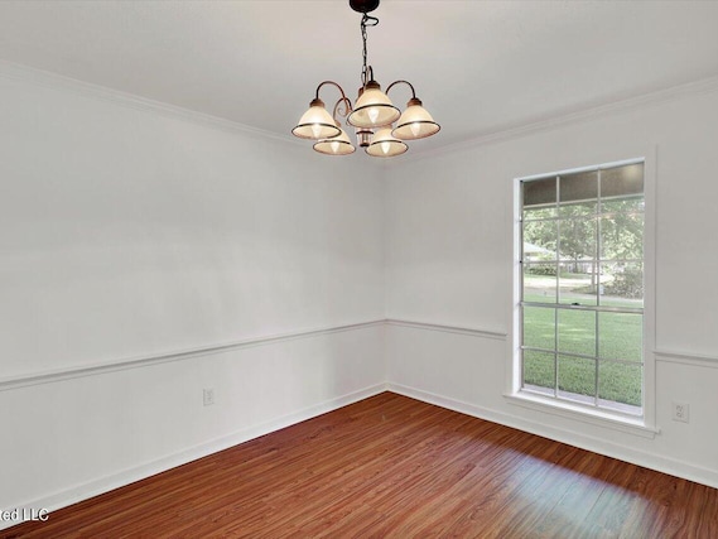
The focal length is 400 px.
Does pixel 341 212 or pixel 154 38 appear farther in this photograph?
pixel 341 212

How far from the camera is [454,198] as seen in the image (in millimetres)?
3927

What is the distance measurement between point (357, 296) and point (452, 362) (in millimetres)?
1167

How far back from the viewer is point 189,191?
2911 mm

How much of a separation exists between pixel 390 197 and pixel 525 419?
2.56 metres

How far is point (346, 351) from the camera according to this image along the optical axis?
410cm

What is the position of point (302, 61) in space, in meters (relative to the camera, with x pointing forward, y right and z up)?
(2.23, -0.32, 1.18)

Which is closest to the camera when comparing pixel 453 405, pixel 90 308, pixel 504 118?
pixel 90 308

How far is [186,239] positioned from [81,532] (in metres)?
1.84

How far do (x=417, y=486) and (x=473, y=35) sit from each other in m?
2.66

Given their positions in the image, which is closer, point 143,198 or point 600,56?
point 600,56

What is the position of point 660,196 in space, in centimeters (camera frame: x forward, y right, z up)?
(284, 209, 51)

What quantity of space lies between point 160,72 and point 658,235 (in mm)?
3426

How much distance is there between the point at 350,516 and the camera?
7.51 ft

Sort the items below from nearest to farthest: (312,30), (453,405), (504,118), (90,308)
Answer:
(312,30)
(90,308)
(504,118)
(453,405)

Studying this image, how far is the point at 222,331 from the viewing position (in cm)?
309

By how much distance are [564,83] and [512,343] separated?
2.08m

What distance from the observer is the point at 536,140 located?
11.1 ft

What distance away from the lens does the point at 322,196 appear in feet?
12.7

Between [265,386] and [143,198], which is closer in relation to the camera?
[143,198]

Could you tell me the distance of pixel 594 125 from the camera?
3.09m

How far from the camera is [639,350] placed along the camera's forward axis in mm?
3047

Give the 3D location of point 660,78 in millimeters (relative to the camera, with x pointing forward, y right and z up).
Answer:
(2568, 1887, 1195)
